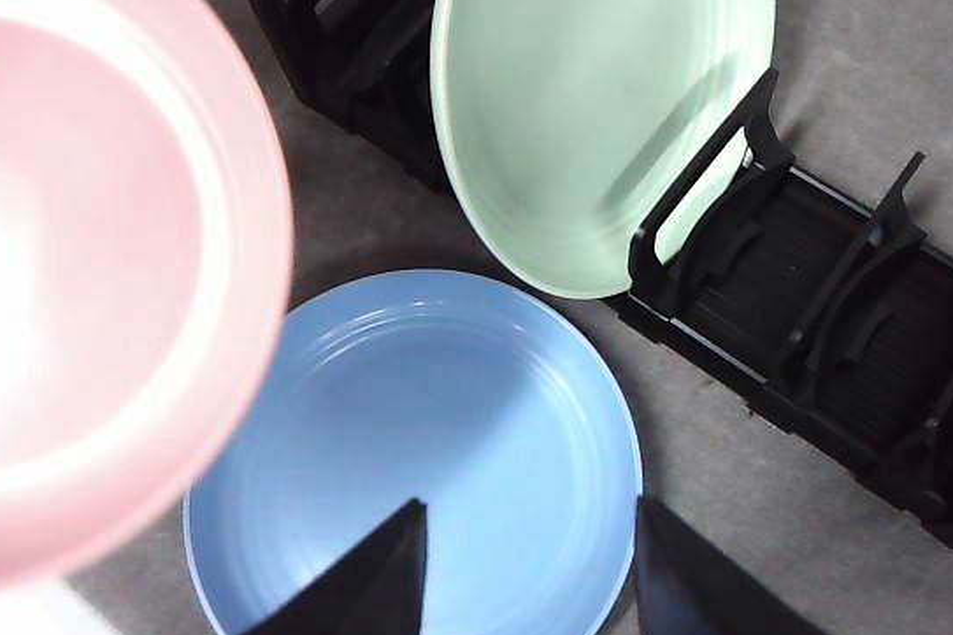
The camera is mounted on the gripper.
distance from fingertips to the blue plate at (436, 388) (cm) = 26.3
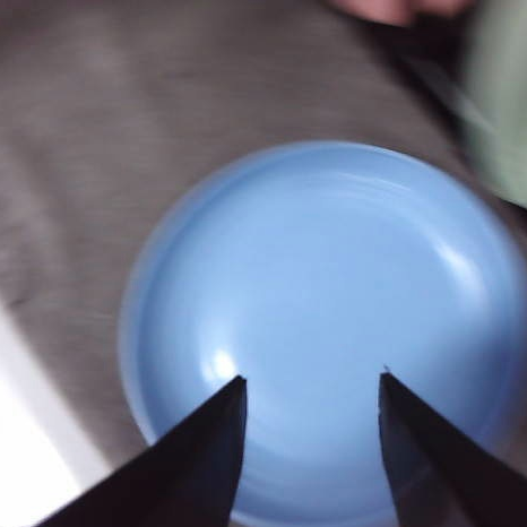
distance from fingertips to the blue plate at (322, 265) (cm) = 16.2
